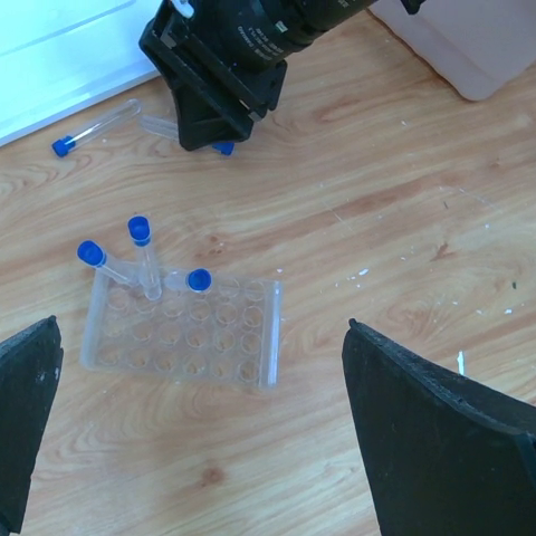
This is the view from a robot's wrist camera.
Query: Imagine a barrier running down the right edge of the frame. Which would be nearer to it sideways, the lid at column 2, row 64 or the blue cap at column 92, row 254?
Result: The blue cap.
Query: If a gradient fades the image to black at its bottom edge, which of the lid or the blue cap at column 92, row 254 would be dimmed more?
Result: The blue cap.
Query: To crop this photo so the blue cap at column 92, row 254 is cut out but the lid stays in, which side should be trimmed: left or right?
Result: Right.
